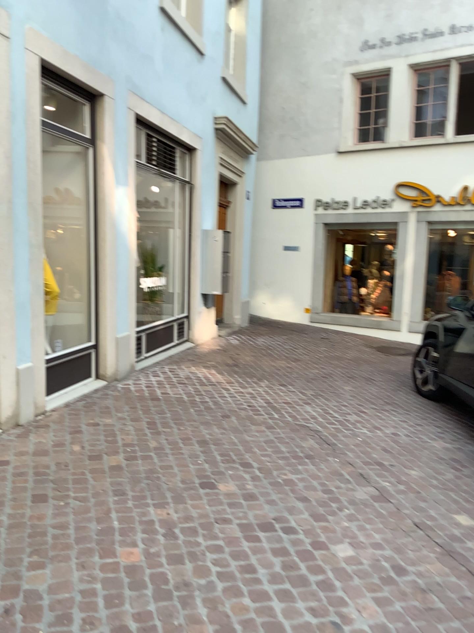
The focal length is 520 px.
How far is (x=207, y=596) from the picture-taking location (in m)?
2.11

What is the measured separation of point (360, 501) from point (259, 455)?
2.60 ft

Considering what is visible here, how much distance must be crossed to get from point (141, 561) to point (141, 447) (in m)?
1.27

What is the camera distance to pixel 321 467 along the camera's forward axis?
3.56m

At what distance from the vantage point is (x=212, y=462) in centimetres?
341

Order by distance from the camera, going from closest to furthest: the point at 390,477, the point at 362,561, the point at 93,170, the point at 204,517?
the point at 362,561
the point at 204,517
the point at 390,477
the point at 93,170

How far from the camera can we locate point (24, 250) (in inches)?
146

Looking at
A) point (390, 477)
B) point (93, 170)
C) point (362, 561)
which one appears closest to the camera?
point (362, 561)

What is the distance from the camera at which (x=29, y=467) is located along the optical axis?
122 inches

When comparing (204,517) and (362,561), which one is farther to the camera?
(204,517)

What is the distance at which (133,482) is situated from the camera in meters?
3.01

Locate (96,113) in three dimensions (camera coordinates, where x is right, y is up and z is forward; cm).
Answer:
(-128, 181, 472)

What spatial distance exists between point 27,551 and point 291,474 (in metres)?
1.67

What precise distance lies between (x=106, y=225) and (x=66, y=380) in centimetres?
147

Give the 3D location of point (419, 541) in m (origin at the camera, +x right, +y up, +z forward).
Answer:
(0.95, -1.18, 2.72)

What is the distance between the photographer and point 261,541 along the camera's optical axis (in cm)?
255

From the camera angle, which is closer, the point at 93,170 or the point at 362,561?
the point at 362,561

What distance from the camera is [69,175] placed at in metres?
4.59

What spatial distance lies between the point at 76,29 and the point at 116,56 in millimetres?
639

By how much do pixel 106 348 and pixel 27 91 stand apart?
7.55ft

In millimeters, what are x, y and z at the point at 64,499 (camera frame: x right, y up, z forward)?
(-914, -970, 2754)

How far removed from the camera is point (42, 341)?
3916 mm

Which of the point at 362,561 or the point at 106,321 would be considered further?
the point at 106,321
